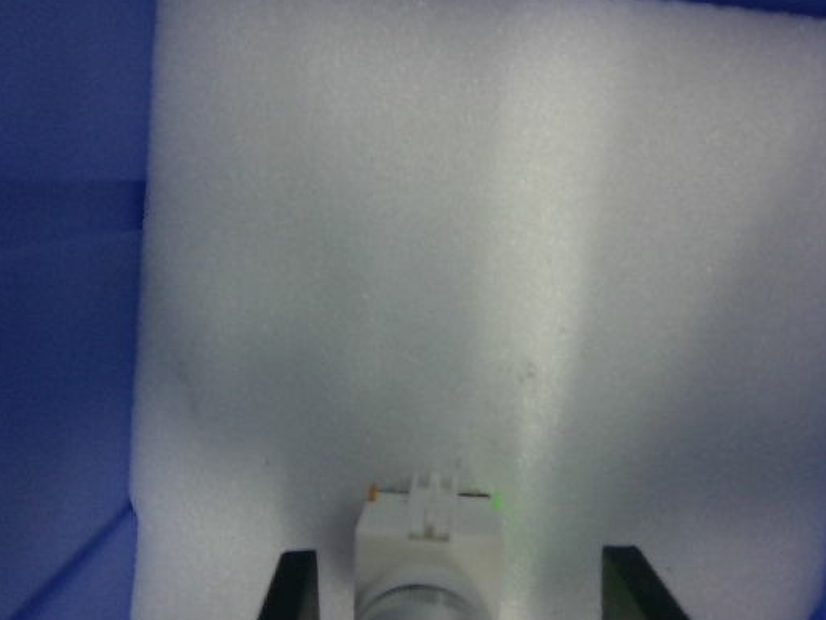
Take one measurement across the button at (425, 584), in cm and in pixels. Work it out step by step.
Physical size ≈ 3.5 cm
Edges: (354, 582), (498, 587)
Size in pixels = √((498 − 354)² + (587 − 582)²) = 144 px
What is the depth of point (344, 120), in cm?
19.1
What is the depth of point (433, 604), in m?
0.160
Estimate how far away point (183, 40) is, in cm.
18.9
